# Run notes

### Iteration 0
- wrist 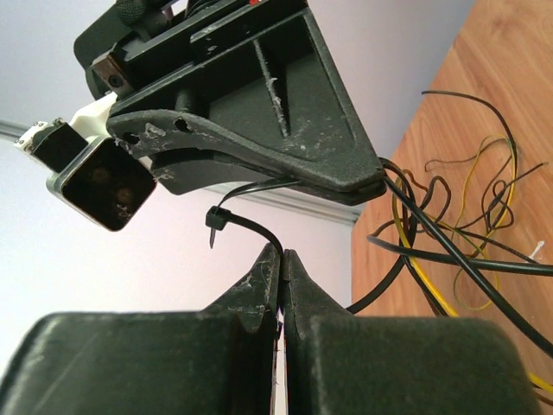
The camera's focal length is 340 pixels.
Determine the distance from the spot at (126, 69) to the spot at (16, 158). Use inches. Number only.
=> 34.7
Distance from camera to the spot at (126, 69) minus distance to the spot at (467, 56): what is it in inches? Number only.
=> -11.6
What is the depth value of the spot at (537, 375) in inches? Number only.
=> 9.2
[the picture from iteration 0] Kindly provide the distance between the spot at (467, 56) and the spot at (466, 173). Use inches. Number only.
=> 7.0

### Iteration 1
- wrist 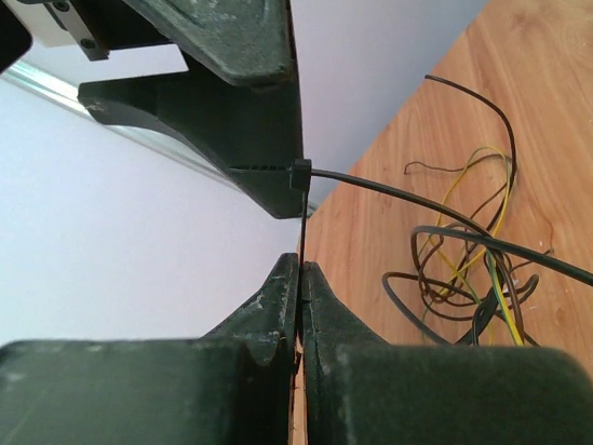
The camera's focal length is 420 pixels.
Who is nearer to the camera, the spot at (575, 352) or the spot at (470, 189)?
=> spot at (575, 352)

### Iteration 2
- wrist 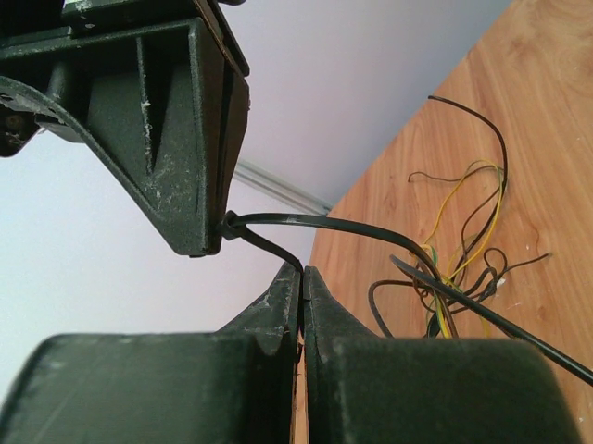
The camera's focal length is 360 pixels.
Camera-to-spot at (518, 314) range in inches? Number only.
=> 9.7
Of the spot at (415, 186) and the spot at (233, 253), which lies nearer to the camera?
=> spot at (415, 186)

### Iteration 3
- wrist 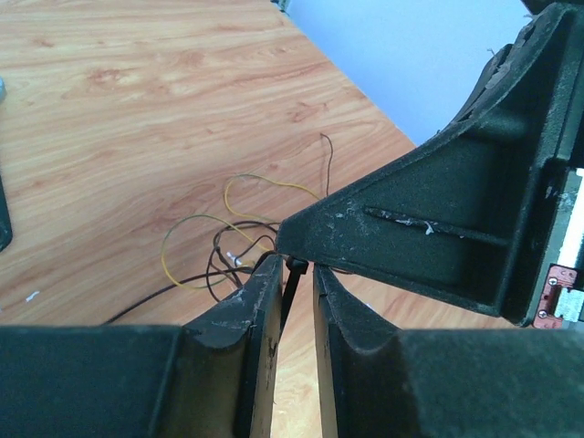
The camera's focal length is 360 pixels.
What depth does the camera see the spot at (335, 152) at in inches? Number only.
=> 18.7
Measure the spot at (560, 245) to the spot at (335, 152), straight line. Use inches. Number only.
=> 15.3
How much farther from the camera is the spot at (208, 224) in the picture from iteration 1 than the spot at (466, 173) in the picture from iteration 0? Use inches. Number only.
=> 14.9
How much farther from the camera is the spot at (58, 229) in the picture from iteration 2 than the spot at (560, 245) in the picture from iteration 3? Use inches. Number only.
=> 19.3
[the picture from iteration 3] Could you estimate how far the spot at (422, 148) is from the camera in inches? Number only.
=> 4.8
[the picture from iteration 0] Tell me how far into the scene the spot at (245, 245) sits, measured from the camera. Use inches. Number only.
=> 30.2
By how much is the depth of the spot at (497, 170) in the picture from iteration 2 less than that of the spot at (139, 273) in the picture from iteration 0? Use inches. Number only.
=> 13.2
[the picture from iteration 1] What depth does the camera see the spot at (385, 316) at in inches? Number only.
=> 15.9
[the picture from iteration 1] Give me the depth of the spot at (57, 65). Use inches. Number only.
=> 29.4
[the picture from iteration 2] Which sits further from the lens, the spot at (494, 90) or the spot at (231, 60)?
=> spot at (494, 90)
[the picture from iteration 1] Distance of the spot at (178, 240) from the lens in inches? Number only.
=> 28.1
